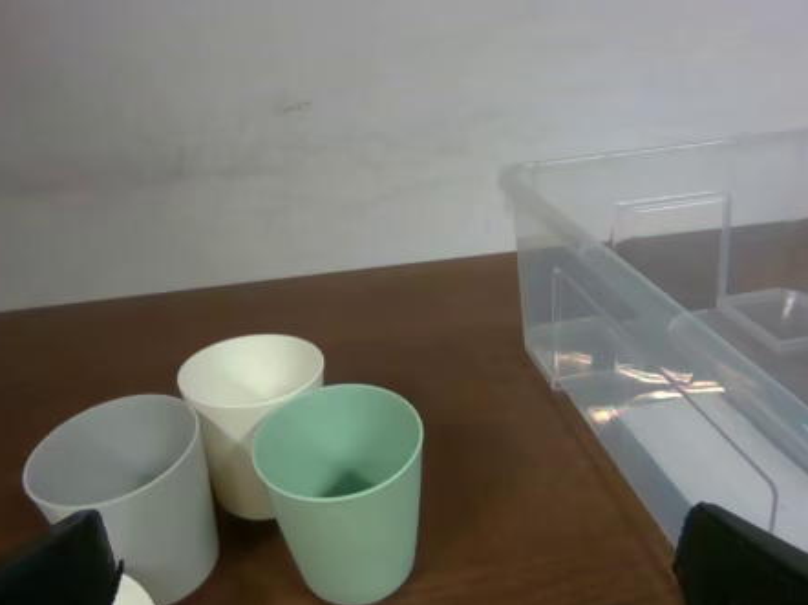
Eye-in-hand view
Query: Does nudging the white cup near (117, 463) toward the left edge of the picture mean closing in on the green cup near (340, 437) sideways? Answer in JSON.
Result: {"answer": "no"}
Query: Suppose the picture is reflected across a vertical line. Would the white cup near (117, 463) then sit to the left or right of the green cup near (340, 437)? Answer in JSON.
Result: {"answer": "right"}
